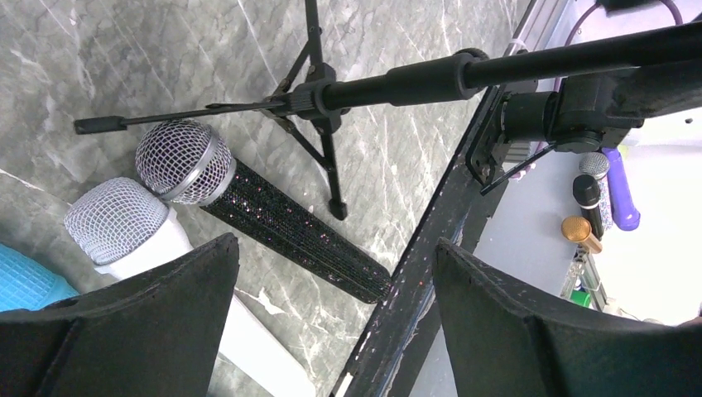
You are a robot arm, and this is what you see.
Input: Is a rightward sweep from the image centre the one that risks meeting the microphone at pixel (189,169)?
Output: No.
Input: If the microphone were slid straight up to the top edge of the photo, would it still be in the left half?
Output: Yes.
